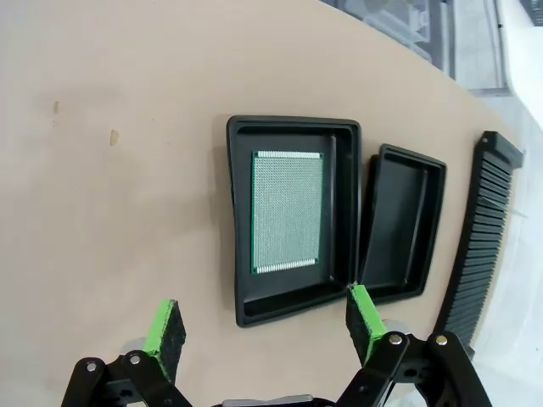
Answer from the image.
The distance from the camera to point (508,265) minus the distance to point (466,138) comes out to 32.6 inches.
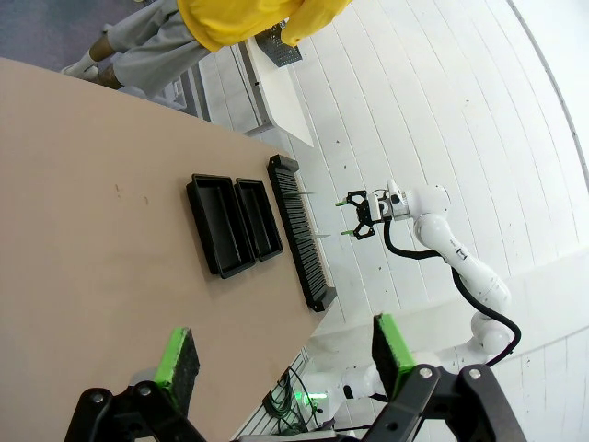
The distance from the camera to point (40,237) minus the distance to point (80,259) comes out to -1.8 inches.
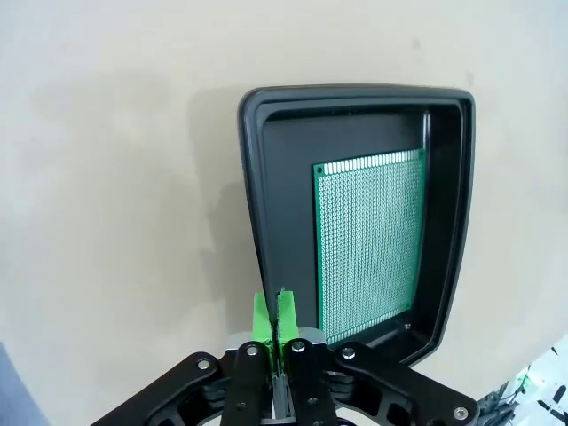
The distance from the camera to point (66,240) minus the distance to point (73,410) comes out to -1.0 inches.
